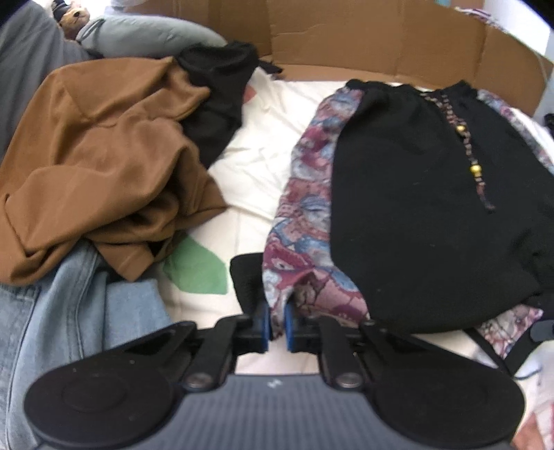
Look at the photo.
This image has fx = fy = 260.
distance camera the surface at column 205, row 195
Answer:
Roughly 23.8 centimeters.
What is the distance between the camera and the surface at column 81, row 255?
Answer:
Roughly 15.4 centimeters.
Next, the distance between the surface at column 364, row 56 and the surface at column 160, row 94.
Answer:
Roughly 46.4 centimeters.
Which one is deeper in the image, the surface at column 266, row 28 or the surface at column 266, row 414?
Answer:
The surface at column 266, row 28.
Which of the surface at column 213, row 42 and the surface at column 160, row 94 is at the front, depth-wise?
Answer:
The surface at column 160, row 94.
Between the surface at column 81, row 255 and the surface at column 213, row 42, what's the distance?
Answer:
Roughly 37.2 centimeters.
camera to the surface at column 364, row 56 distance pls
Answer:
Roughly 43.9 centimeters.
